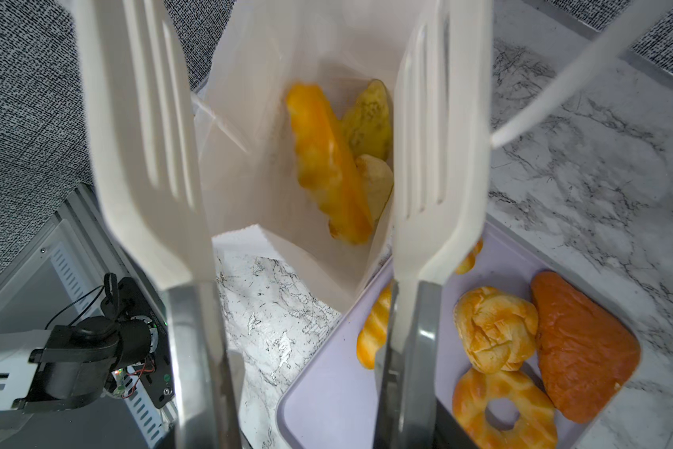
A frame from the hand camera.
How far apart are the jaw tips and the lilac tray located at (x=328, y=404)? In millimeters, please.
316 mm
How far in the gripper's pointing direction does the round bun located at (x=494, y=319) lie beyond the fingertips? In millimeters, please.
157 mm
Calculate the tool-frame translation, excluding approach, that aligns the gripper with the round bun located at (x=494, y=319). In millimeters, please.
198 mm to the right / 130 mm down
